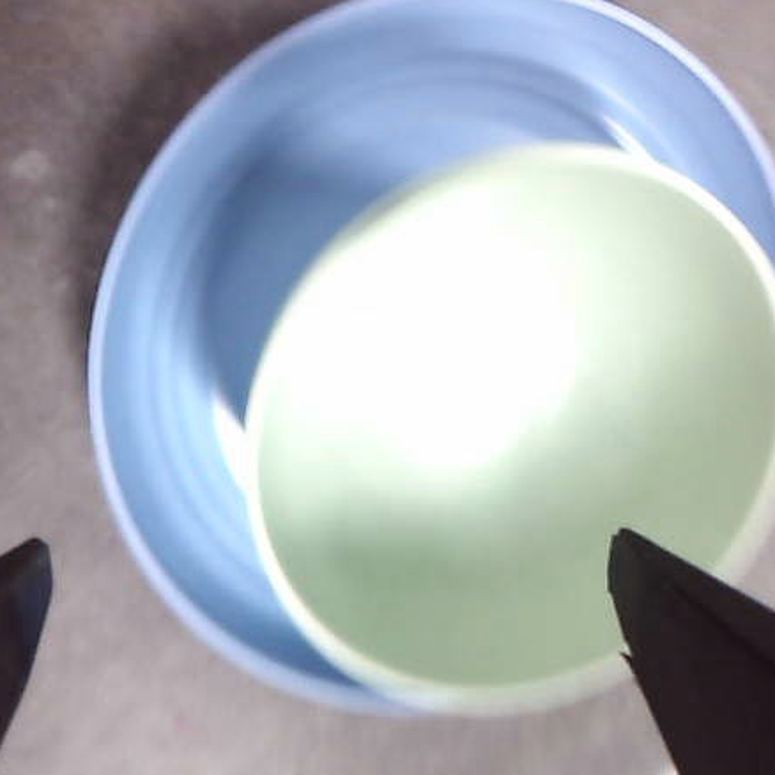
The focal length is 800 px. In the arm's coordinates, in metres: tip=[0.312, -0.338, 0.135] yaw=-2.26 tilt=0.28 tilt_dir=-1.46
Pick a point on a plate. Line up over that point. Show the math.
Plate: pixel (223, 239)
Where the gripper would land: (281, 446)
Error right in the picture ≈ -0.010 m
Error up in the picture ≈ 0.049 m
Picture right, in the arm's axes = (cos(yaw), sin(yaw)) = (cos(-2.26), sin(-2.26)) = (-0.636, -0.772)
Picture up, in the arm's axes = (-sin(yaw), cos(yaw)) = (0.772, -0.636)
Move = error right × picture right + error up × picture up = -0.010 × (-0.636, -0.772) + 0.049 × (0.772, -0.636) = (0.044, -0.023) m
Target = tip + move = (0.312, -0.338) + (0.044, -0.023) = (0.356, -0.361) m
Length of the move = √(0.044² + (-0.023)²) = 0.050 m
Already lined up (within 0.02 m)? 0.050 ≥ 0.02, so no
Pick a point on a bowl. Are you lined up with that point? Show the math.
Bowl: pixel (524, 416)
Where the gripper would land: (281, 446)
Error right in the picture ≈ 0.076 m
Error up in the picture ≈ -0.004 m
Picture right, in the arm's axes = (cos(yaw), sin(yaw)) = (cos(-2.26), sin(-2.26)) = (-0.636, -0.772)
Picture up, in the arm's axes = (-sin(yaw), cos(yaw)) = (0.772, -0.636)
Move = error right × picture right + error up × picture up = 0.076 × (-0.636, -0.772) + (-0.004) × (0.772, -0.636) = (-0.051, -0.056) m
Target = tip + move = (0.312, -0.338) + (-0.051, -0.056) = (0.261, -0.394) m
Length of the move = √((-0.051)² + (-0.056)²) = 0.076 m
Lined up (within 0.02 m)? 0.076 ≥ 0.02, so no
